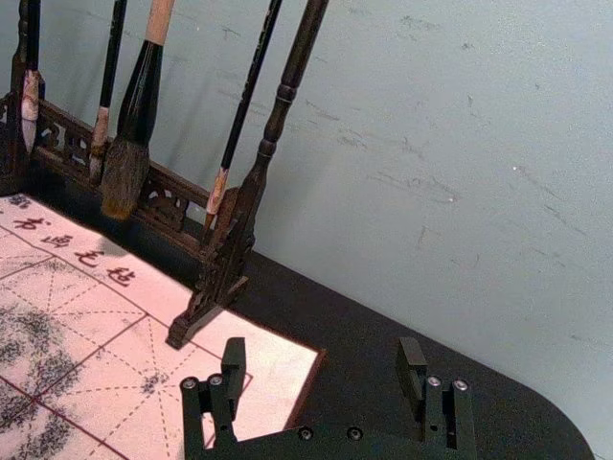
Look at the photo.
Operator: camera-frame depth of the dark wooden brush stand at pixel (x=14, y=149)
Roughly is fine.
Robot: 36 centimeters
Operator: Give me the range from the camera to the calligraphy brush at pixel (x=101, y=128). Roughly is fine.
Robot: 30 centimeters
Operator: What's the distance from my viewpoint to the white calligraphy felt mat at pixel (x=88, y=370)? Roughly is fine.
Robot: 25 centimeters
